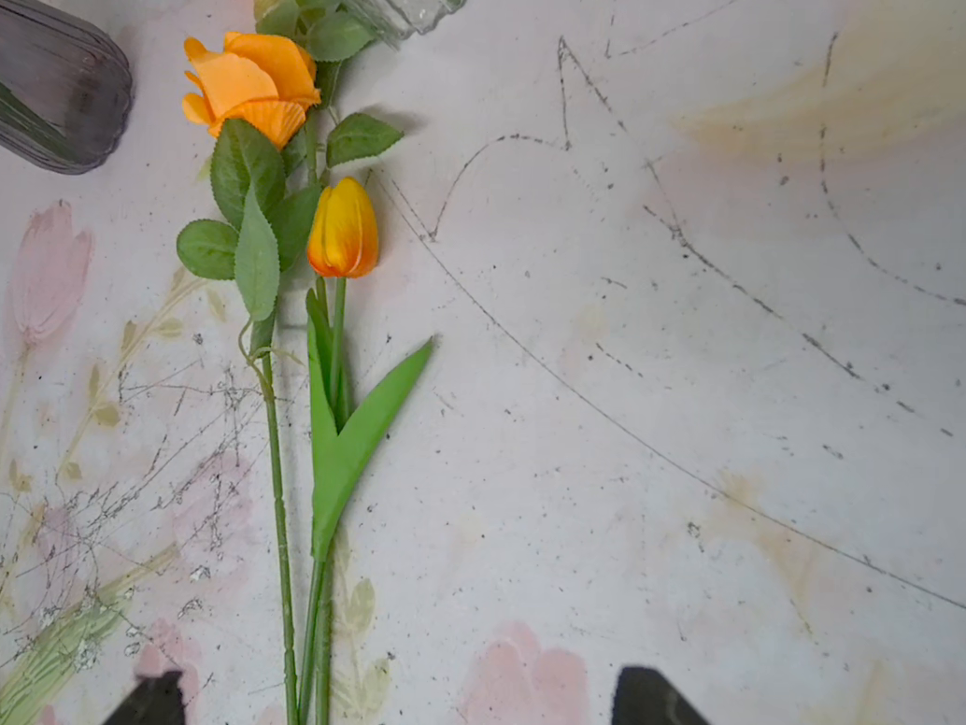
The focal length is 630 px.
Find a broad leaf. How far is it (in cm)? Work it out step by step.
Pixel: (360, 136)
Endpoints: (327, 144), (395, 127)
Size in pixels = √((395 − 327)² + (144 − 127)²) = 70 px
True size ≈ 3.7 cm
Depth = focal length × true size ÷ size in pixels = 630 × 3.7 ÷ 70 = 33.3 cm
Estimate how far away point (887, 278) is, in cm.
20.7
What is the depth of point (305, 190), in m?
0.336
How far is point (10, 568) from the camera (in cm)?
46.9
